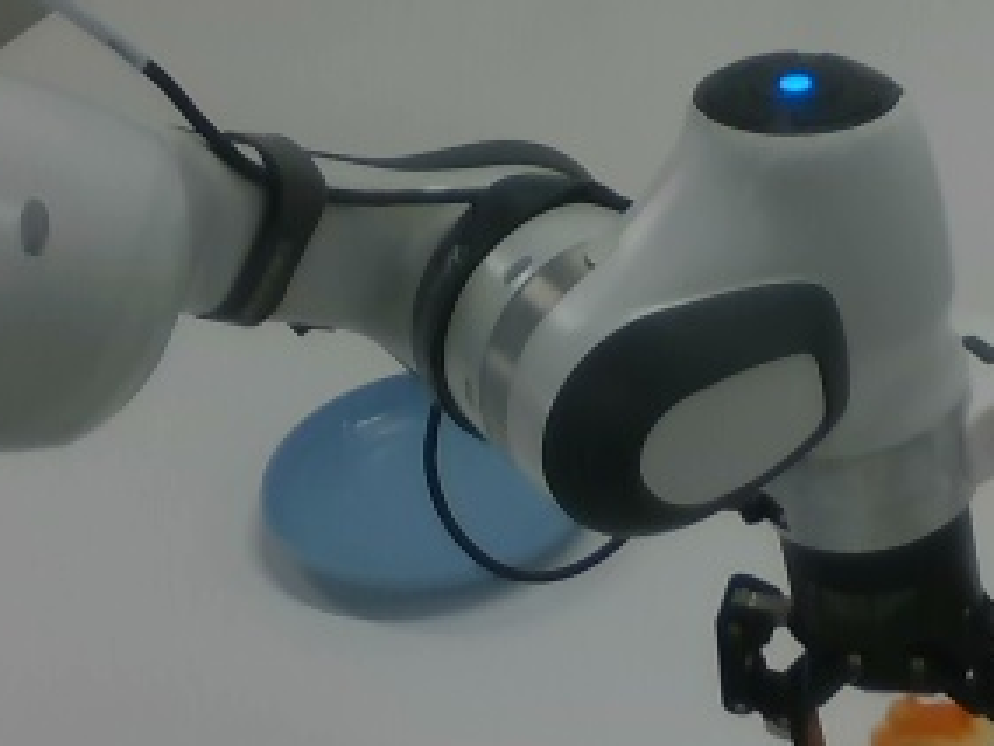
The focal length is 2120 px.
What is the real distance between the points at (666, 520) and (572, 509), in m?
0.03
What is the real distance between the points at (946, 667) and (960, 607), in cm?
3.6
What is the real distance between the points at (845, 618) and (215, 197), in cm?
29.6
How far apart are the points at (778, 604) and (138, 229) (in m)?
0.39
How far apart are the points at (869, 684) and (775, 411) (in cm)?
21.5
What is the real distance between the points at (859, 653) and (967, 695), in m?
0.05
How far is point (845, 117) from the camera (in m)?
0.69
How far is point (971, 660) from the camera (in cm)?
84.2
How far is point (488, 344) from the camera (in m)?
0.72
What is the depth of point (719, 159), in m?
0.69
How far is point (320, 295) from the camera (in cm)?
74.8
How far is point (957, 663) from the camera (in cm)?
84.5
